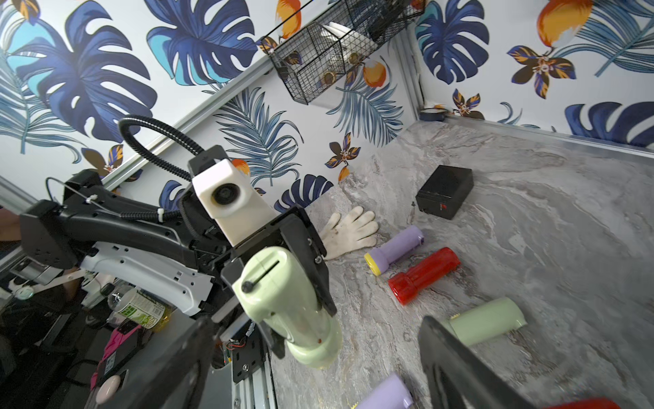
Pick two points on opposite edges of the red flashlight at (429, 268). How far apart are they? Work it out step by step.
True size ≈ 12.2 cm
Edge pixels: (394, 294), (453, 251)
Size in pixels = √((453 − 394)² + (294 − 251)²) = 73 px
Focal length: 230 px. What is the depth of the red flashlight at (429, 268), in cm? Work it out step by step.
Depth = focal length × true size / size in pixels = 230 × 12.2 / 73 = 38.4 cm
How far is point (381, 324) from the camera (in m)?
0.40
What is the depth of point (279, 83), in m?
0.66
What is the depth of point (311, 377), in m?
0.40
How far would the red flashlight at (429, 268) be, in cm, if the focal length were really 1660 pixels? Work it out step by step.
Depth = focal length × true size / size in pixels = 1660 × 12.2 / 73 = 277.4 cm
